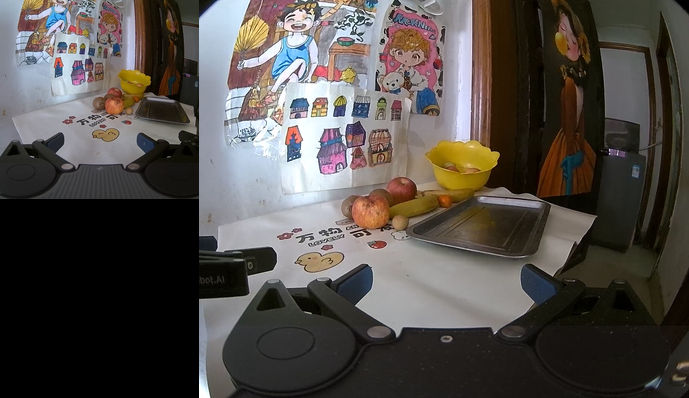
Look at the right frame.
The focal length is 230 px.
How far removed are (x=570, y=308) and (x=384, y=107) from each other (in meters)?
0.639

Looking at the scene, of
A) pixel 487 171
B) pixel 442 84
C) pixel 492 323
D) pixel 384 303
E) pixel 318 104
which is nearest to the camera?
pixel 492 323

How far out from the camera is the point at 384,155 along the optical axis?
0.611 meters

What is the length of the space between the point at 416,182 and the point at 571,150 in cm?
85.5

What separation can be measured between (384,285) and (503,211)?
0.339m

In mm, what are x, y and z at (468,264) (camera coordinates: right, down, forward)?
(28, 68, 291)

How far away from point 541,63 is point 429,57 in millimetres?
541

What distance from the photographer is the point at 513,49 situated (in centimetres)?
71.8

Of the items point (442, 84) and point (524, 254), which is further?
point (442, 84)

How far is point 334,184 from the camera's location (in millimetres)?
515

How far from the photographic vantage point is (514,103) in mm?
797

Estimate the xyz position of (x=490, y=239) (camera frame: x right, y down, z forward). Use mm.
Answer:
(68, 44, 355)

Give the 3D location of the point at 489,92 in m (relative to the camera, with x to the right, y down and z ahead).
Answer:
(0.143, -0.398, 0.684)

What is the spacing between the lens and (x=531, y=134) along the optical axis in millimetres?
883

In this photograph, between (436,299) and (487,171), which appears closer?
(436,299)

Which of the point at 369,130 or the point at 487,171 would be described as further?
the point at 487,171

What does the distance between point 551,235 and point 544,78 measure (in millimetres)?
842

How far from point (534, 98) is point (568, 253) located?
790mm

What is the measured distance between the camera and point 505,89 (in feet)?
2.410

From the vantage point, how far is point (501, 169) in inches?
32.59

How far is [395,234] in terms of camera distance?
1.227ft

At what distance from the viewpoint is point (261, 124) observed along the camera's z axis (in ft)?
1.141

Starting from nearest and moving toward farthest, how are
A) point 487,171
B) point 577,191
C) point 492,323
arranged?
point 492,323 → point 487,171 → point 577,191
